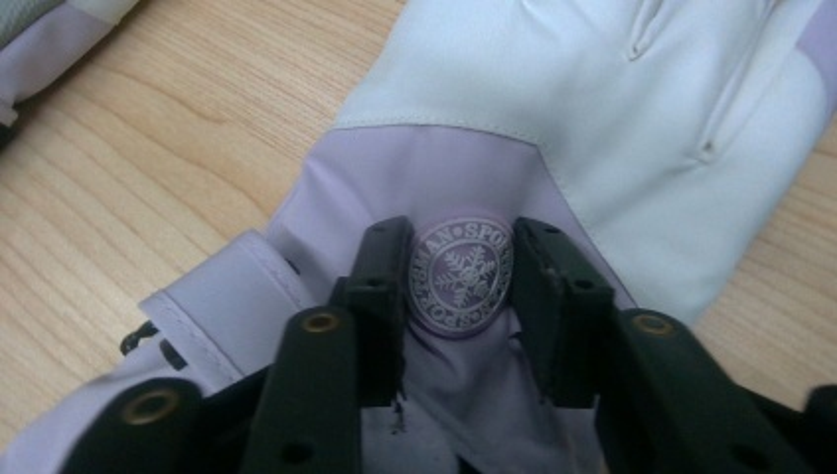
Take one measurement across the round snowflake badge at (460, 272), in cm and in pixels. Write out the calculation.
Physical size ≈ 2.5 cm
Edges: (460, 220), (460, 336)
Size in pixels = 336 - 220 = 116 px
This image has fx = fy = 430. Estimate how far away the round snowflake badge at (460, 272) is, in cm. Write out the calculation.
Depth = focal length · physical size / size in pixels = 430 · 2.5 / 116 = 9.3 cm
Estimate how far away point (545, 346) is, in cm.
7.6
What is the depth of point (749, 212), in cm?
11.1
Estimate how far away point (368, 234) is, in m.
0.093
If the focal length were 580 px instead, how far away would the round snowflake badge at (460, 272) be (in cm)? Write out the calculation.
Depth = focal length · physical size / size in pixels = 580 · 2.5 / 116 = 12.5 cm
